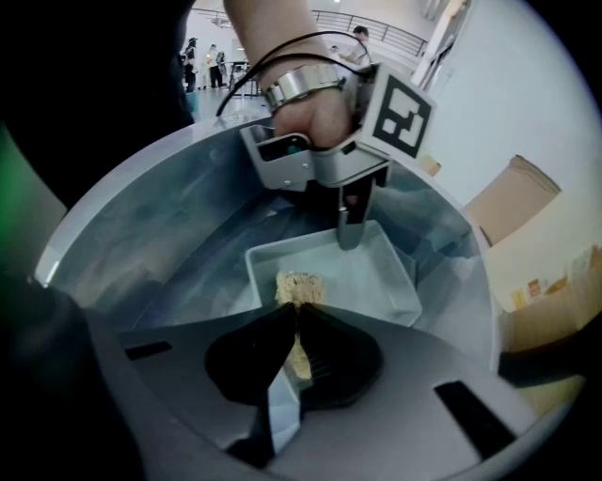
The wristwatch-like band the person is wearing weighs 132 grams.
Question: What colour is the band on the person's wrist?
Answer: Silver

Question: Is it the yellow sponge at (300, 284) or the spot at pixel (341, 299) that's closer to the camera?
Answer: The yellow sponge at (300, 284).

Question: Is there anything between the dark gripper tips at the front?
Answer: Yes, they appear to be holding or touching a pale yellow, rough-textured block.

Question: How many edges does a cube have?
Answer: A cube has 12 edges.

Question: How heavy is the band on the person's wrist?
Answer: It weighs 132 grams.

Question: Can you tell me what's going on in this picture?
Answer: A wide-angle view from a gripper looks into a large round bin, where a tray lies and a person's hand holds a second gripper with a square black-and-white marker on it.

